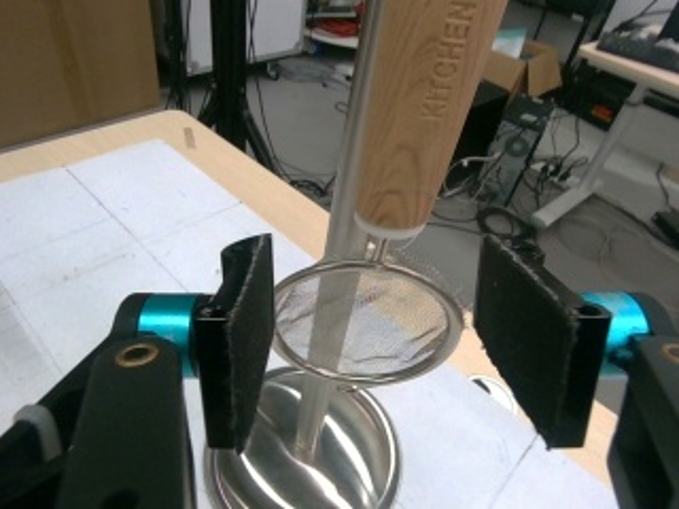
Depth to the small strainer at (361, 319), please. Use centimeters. 16.0 centimeters
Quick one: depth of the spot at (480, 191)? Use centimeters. 179.1 centimeters
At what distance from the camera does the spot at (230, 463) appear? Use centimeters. 32.7 centimeters
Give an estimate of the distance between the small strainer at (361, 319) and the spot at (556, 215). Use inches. 69.4 inches
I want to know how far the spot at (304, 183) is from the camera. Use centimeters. 174.9 centimeters
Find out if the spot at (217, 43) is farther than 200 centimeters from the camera no
